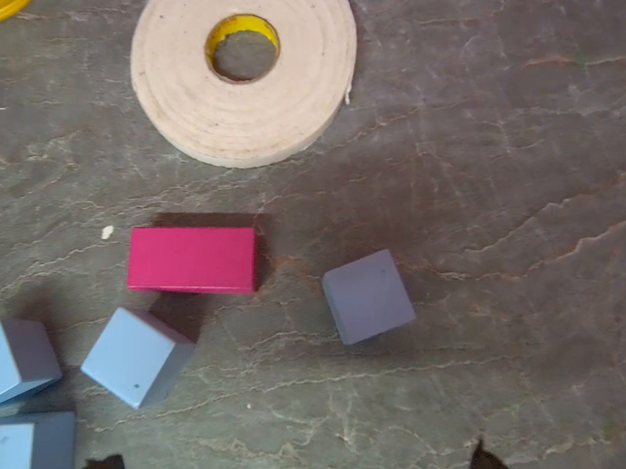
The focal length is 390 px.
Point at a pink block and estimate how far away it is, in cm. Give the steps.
Pixel: (201, 261)
Endpoints: (129, 260), (254, 260)
Apparent span = 254 - 129 = 125 px
Physical span: about 6.0 cm
Depth = focal length * physical span / apparent span = 390 * 6.0 / 125 = 18.7 cm
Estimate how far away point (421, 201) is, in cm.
20.2
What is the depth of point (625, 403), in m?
0.178
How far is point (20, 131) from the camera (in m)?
0.220
